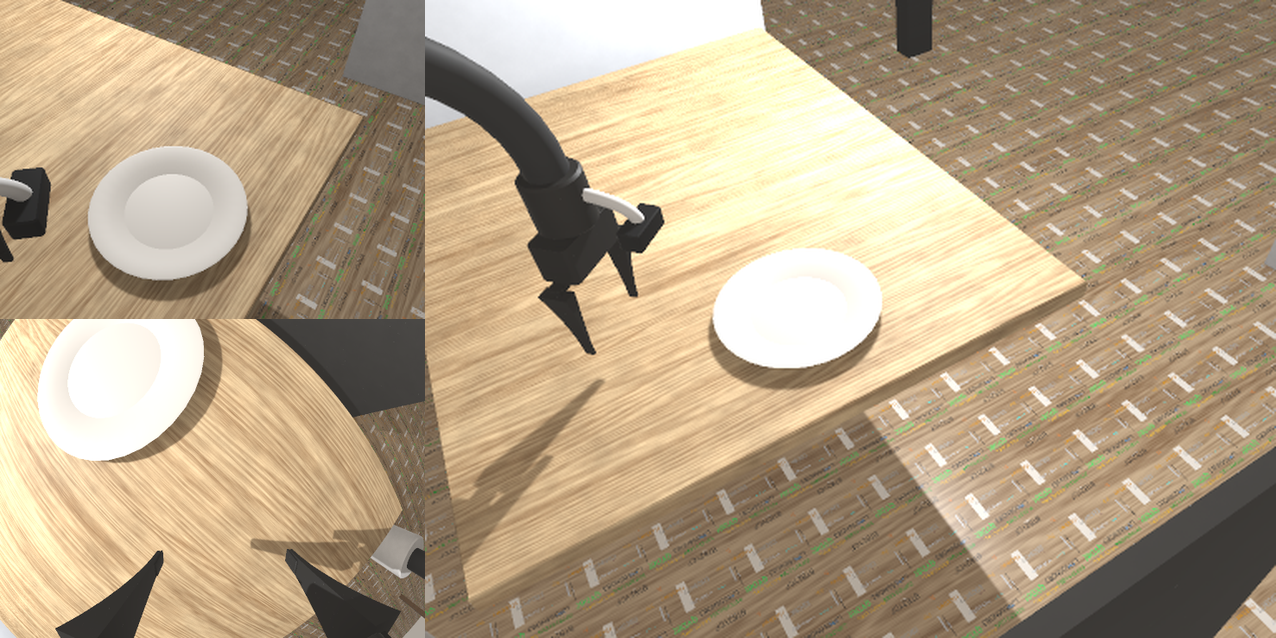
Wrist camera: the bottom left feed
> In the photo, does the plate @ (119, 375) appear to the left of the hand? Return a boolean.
true
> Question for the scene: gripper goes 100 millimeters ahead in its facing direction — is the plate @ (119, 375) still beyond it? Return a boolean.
false
